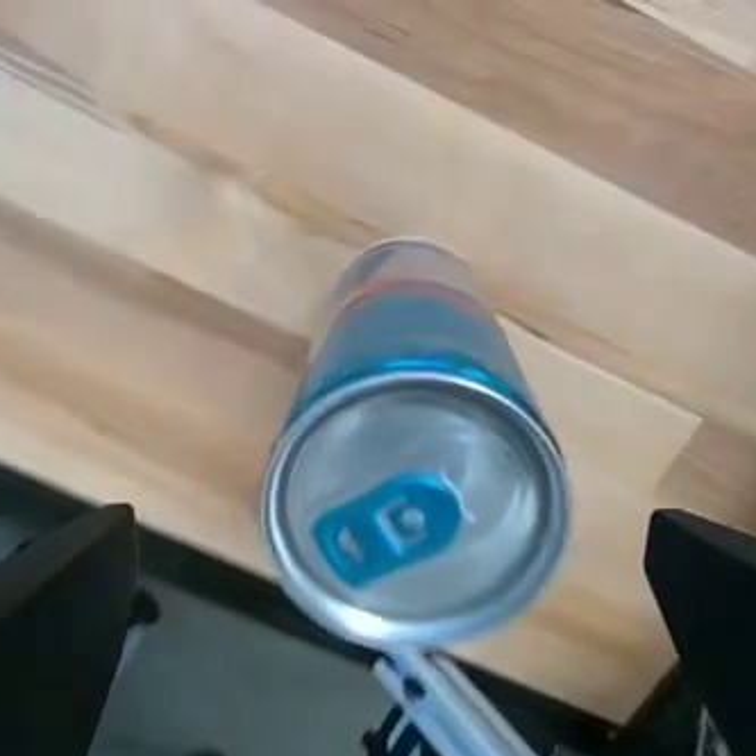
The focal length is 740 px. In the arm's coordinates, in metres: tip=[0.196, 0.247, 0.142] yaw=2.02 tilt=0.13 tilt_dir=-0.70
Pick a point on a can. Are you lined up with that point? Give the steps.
Can: pixel (414, 496)
Going straight down, the gripper lands at: (415, 492)
Error right in the picture ≈ 0.000 m
Error up in the picture ≈ -0.001 m
Picture right, in the arm's axes = (cos(yaw), sin(yaw)) = (cos(2.02), sin(2.02)) = (-0.434, 0.901)
Picture up, in the arm's axes = (-sin(yaw), cos(yaw)) = (-0.901, -0.434)
Move = error right × picture right + error up × picture up = 0.000 × (-0.434, 0.901) + (-0.001) × (-0.901, -0.434) = (0.001, 0.000) m
Target = tip + move = (0.196, 0.247) + (0.001, 0.000) = (0.197, 0.247) m
Length of the move = √(0.001² + 0.000²) = 0.001 m
Lined up (within 0.02 m)? 0.001 < 0.02, so yes
